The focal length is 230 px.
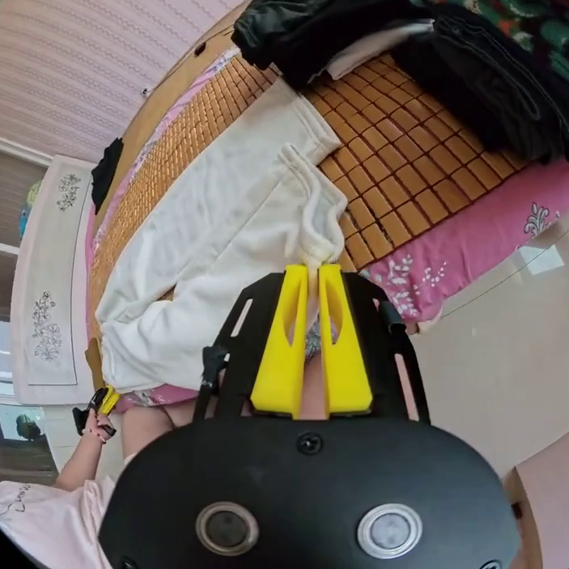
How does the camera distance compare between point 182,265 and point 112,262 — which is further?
point 112,262

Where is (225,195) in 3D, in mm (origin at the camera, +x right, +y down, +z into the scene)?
(-109, -158, 386)

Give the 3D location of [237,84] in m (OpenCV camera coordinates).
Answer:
(-0.148, -0.541, 0.473)

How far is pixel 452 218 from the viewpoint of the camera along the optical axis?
0.636 ft

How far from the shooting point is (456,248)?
0.199 m

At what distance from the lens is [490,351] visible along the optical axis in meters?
0.508

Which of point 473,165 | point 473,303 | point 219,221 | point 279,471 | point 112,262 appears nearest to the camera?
point 279,471

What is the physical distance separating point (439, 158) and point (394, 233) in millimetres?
110

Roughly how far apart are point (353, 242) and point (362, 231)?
0.054 feet

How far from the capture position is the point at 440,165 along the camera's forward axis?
0.650ft

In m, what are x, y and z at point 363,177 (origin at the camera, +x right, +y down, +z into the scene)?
(0.097, -0.135, 0.256)

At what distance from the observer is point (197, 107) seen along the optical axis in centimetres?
58.2

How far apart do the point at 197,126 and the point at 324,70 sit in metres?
0.417

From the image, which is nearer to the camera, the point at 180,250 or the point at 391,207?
the point at 391,207

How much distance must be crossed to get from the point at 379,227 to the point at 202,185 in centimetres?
37.0

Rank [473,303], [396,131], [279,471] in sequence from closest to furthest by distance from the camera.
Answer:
[279,471] < [396,131] < [473,303]

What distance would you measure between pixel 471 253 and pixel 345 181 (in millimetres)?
180

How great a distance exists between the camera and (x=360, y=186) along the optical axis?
25.7 cm

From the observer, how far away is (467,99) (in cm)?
14.6

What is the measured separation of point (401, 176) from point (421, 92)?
0.478 ft

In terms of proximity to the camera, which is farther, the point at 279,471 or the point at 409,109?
the point at 409,109

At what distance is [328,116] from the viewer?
0.961ft

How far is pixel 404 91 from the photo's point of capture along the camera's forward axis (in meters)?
0.220
